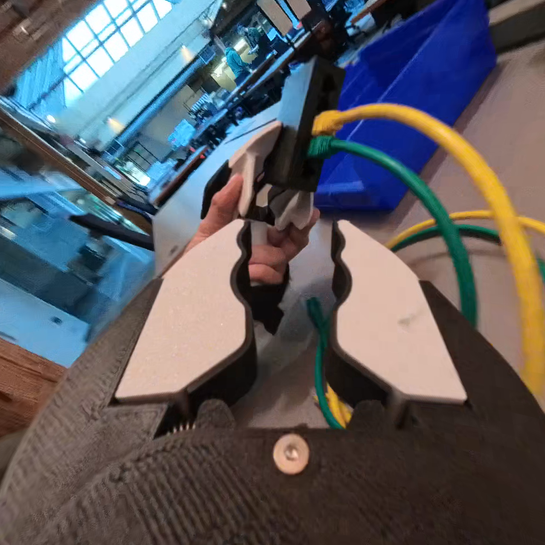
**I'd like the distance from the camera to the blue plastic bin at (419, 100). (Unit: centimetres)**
About 30 centimetres.

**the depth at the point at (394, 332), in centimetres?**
About 8 centimetres.

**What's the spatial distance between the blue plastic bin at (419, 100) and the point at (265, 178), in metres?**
0.21 metres

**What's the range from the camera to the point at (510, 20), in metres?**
0.40 metres, roughly.

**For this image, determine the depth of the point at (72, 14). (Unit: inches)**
About 156 inches from the camera.

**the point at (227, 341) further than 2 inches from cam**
Yes.

